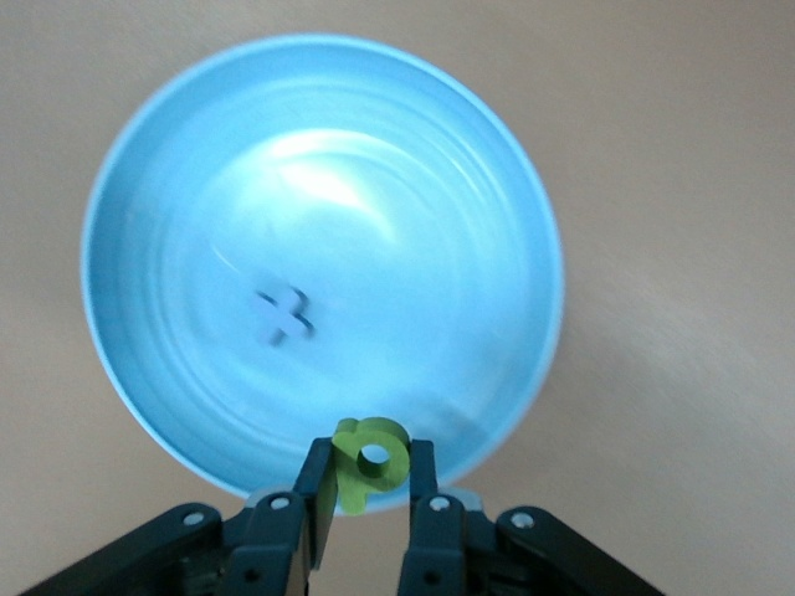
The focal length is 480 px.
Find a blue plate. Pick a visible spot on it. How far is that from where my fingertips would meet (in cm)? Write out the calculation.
Where the fingertips would meet: at (371, 485), depth ≈ 16.4 cm
Blue plate: at (321, 245), depth ≈ 21.6 cm
Forward = object depth - fingertip depth = 21.6 - 16.4 = 5.2 cm
Right of the fingertips ≈ -2.6 cm
Down from the fingertips ≈ -8.8 cm
Distance = √(forward² + right² + down²) = √(5.2² + (-2.6)² + (-8.8)²) = 10.5 cm
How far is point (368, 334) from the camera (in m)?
0.22
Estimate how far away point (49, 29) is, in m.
0.21
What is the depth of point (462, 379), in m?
0.22
